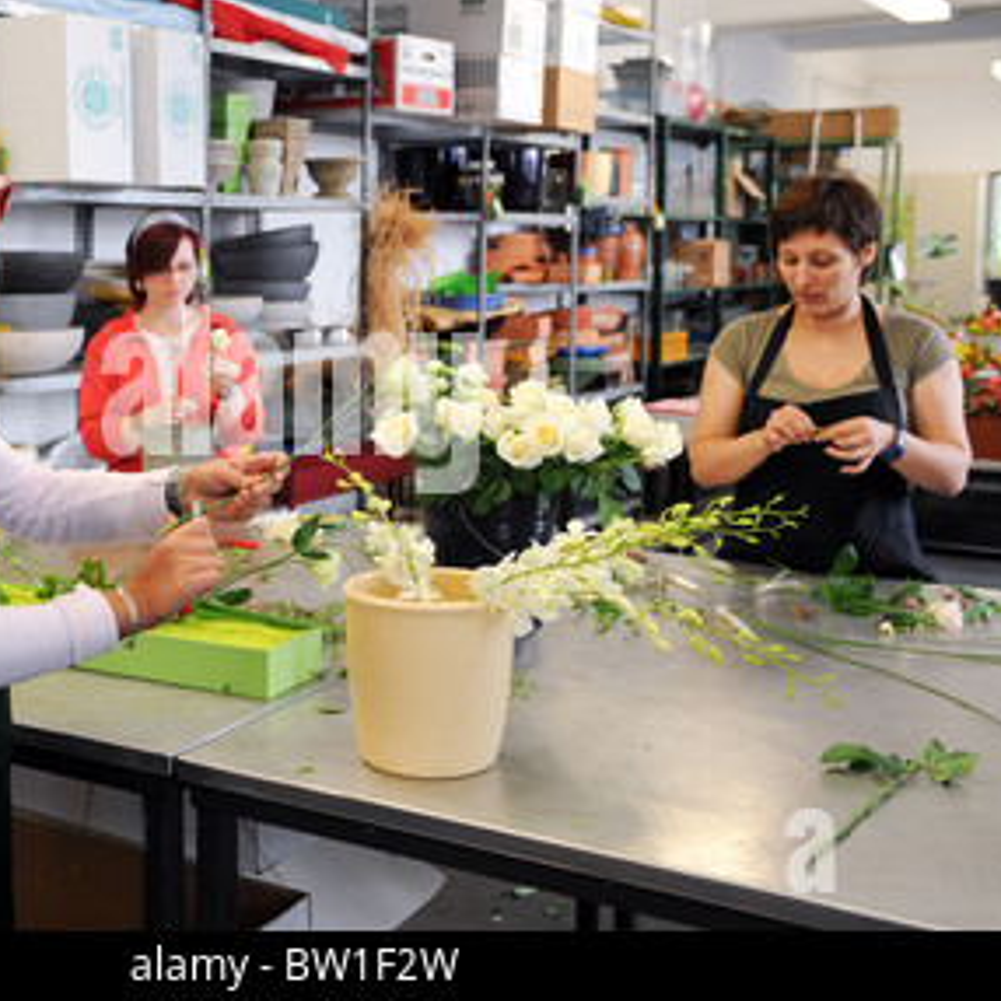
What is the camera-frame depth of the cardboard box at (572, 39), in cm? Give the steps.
Edge pixels: (571, 7), (572, 70)
True span across the view ≈ 25.2 cm
Span in the image = √((572 - 571)² + (70 - 7)²) = 63 px
Focal length ≈ 1440 px
Distance from the camera = focal length · true span / span in the image = 1440 · 25.2 / 63 = 576.0 cm
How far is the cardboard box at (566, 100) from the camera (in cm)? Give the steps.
Edge pixels: (569, 67), (569, 132)
True span across the view ≈ 26.3 cm
Span in the image = 132 - 67 = 65 px
Distance from the camera = focal length · true span / span in the image = 1440 · 26.3 / 65 = 582.6 cm
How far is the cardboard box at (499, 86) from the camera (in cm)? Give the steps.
Edge pixels: (454, 90), (544, 90)
True span across the view ≈ 32.7 cm
Span in the image = 544 - 454 = 90 px
Distance from the camera = focal length · true span / span in the image = 1440 · 32.7 / 90 = 523.2 cm
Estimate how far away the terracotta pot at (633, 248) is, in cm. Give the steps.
Edge pixels: (632, 222), (630, 281)
True span across the view ≈ 28.8 cm
Span in the image = √((632 - 630)² + (281 - 222)²) = 59 px
Distance from the camera = focal length · true span / span in the image = 1440 · 28.8 / 59 = 702.9 cm
